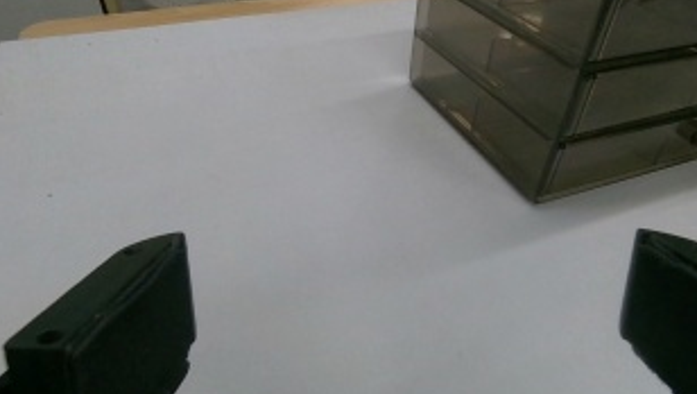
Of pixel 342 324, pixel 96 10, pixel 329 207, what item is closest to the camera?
pixel 342 324

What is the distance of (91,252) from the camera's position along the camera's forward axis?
0.207m

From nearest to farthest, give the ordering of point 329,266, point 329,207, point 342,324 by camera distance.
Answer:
point 342,324 < point 329,266 < point 329,207

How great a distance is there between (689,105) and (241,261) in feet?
0.736

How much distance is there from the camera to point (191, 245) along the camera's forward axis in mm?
212

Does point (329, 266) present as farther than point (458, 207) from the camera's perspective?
No

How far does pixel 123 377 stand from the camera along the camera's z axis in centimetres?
6.8

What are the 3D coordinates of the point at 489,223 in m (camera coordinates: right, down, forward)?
(0.066, 0.012, 0.228)

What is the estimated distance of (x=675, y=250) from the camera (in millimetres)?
81

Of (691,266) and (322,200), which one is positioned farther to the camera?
(322,200)

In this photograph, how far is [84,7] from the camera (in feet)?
4.050

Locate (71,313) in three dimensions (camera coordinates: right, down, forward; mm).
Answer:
(-37, 15, 64)

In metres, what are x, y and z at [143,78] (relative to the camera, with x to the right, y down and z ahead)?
(-0.132, -0.076, 0.322)

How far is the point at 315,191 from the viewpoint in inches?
9.53

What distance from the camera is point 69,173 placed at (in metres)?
0.247

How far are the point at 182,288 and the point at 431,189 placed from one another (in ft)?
0.573

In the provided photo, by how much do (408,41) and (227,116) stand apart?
163 mm

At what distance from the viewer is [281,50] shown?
35.9 centimetres

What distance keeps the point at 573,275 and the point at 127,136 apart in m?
0.236

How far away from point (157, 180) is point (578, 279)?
0.656ft

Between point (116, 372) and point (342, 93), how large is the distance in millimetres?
266

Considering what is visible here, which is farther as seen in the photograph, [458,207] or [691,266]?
[458,207]

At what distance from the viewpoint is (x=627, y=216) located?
235 millimetres
